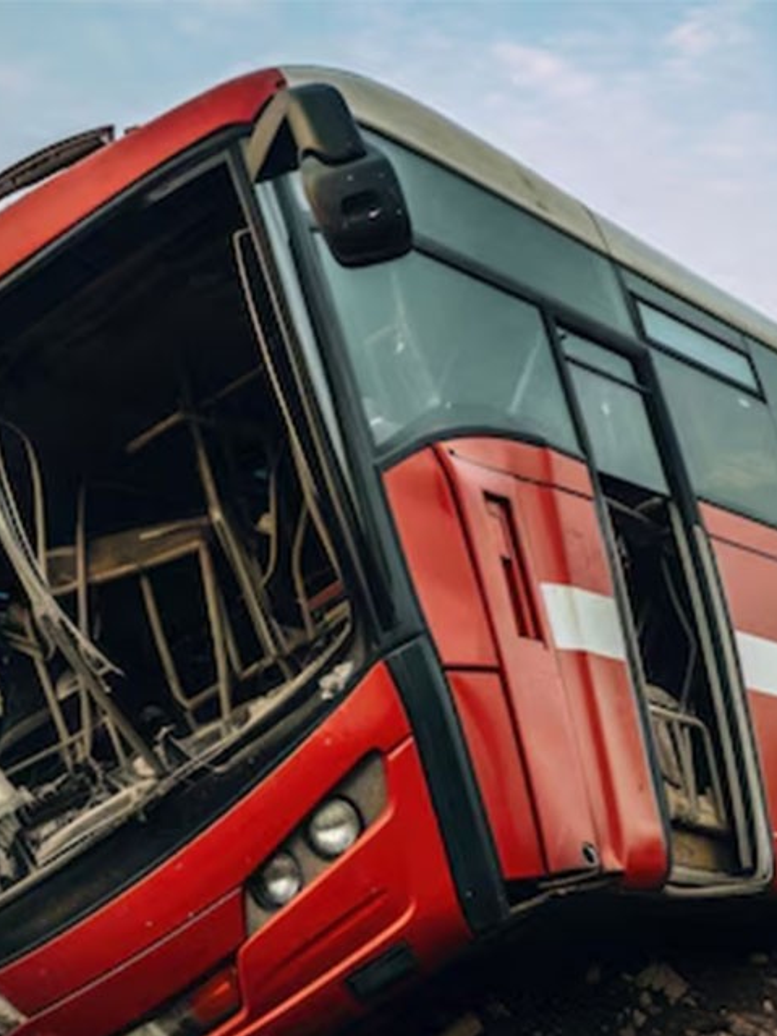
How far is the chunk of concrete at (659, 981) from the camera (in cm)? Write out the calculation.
Edge pixels: (638, 972), (687, 995)
True size ≈ 23.6 cm
Size in pixels = √((687 − 638)² + (995 − 972)²) = 54 px
Focal length ≈ 1310 px
Depth = focal length × true size ÷ size in pixels = 1310 × 23.6 ÷ 54 = 572.5 cm
